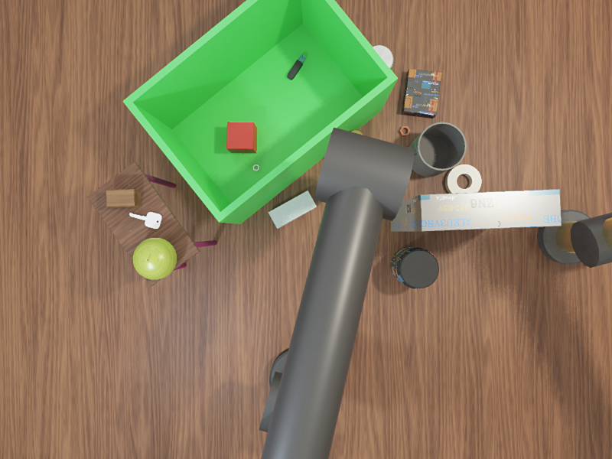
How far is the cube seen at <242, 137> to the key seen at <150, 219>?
~265 millimetres

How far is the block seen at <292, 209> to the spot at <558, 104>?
~597 millimetres

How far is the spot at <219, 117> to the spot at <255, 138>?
~100 millimetres

